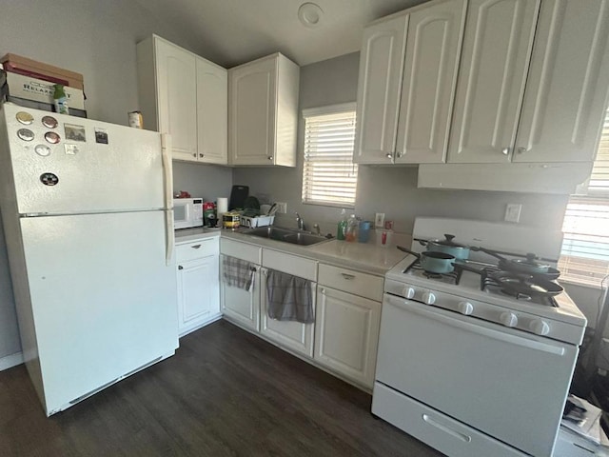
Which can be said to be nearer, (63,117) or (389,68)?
(63,117)

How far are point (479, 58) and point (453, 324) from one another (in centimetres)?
141

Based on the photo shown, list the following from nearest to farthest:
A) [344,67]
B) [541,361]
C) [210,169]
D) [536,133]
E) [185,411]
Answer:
[541,361] < [536,133] < [185,411] < [344,67] < [210,169]

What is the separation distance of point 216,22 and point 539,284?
2975mm

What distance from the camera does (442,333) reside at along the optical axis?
129 cm

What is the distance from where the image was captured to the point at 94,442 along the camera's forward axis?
1.39 metres

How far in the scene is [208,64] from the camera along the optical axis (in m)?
2.41

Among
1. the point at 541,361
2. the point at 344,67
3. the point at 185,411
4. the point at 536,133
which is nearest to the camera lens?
the point at 541,361

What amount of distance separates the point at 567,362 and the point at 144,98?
3.13 metres

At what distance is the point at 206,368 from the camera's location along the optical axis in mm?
1944

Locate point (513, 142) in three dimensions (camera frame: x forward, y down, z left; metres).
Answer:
(1.38, -0.45, -1.10)

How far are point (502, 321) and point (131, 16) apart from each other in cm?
333

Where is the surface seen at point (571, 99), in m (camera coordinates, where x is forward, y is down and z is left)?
(1.24, -0.61, -1.27)

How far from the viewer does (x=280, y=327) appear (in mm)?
2111

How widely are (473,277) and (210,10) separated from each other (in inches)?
111

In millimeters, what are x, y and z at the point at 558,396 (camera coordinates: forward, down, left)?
(1069, 685, -1035)

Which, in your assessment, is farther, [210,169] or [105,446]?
[210,169]

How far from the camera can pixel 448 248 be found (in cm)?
160

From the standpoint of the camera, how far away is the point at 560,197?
156 cm

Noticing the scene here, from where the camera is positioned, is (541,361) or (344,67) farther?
(344,67)

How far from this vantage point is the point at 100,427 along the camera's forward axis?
147 cm

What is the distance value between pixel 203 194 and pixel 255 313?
142 centimetres

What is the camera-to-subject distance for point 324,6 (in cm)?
188
